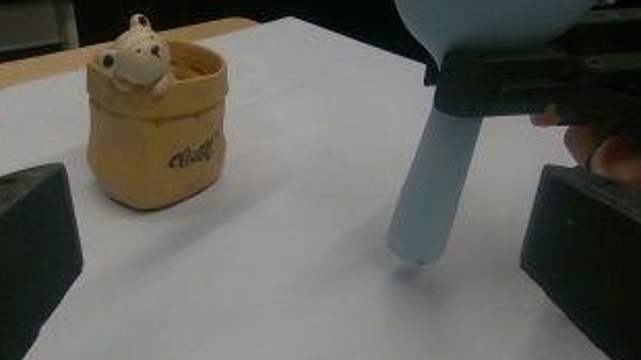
(1) With the gripper opened to 1.4 in, will the small tan pouch near <156, 131> fit between the fingers? Write 1 for yes and 0 for no.
Solution: 0
(2) please estimate depth for the small tan pouch near <156, 131>
Solution: ~9.3 in.
